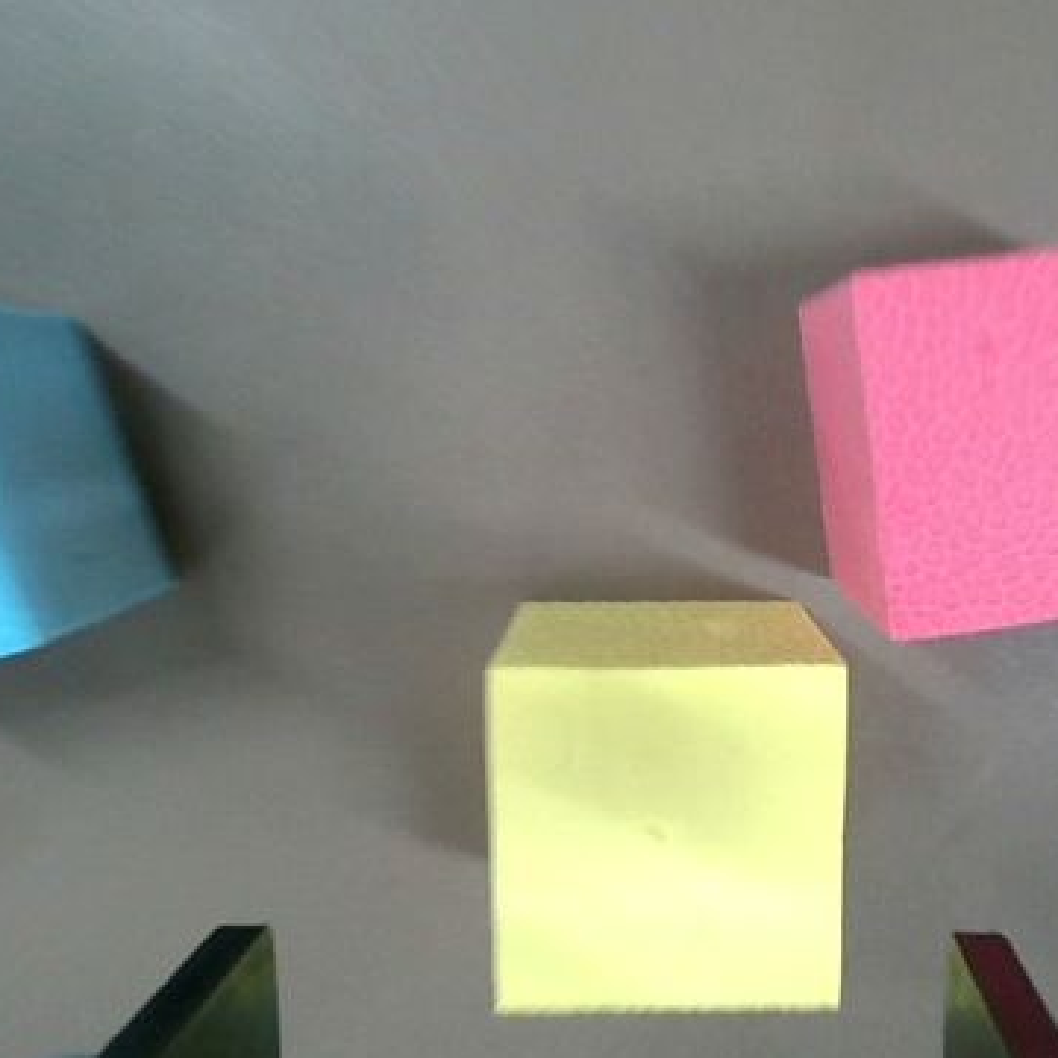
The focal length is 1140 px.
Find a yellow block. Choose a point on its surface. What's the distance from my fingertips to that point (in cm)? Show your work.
Where the fingertips would meet: at (610, 995), depth ≈ 16.4 cm
Yellow block: at (668, 736), depth ≈ 19.1 cm
Ahead = object depth - fingertip depth = 19.1 - 16.4 = 2.7 cm
Right of the fingertips ≈ 0.8 cm
Down from the fingertips ≈ -3.4 cm
Distance = √(ahead² + right² + down²) = √(2.7² + 0.8² + (-3.4)²) = 4.4 cm
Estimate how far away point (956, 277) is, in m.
0.182
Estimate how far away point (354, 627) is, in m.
0.249
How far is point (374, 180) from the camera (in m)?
0.235
